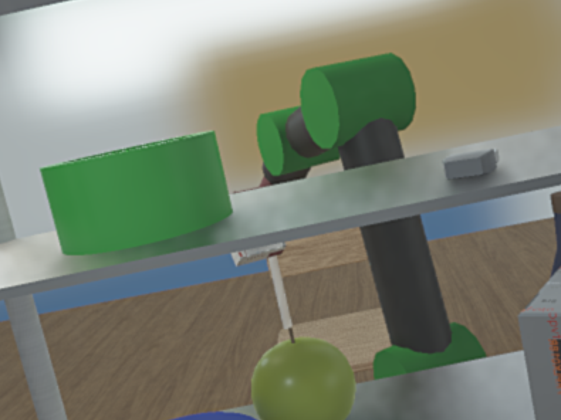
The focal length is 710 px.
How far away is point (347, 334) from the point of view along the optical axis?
207.9cm

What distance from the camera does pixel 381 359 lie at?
646 millimetres

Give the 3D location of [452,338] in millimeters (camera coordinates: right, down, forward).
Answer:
(156, 116, 637)

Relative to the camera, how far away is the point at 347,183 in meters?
0.428

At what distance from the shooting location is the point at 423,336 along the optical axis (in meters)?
0.622

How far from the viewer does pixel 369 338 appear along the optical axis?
2.002 meters

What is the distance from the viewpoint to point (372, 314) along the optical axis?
220.5 centimetres

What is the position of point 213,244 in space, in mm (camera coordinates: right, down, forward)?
(-30, 16, 322)

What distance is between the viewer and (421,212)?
31.6 centimetres

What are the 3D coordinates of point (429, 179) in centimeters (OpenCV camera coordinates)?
(7.9, -1.6, 37.4)

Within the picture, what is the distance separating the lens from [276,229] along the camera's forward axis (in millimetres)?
326

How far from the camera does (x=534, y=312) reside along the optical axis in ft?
0.707
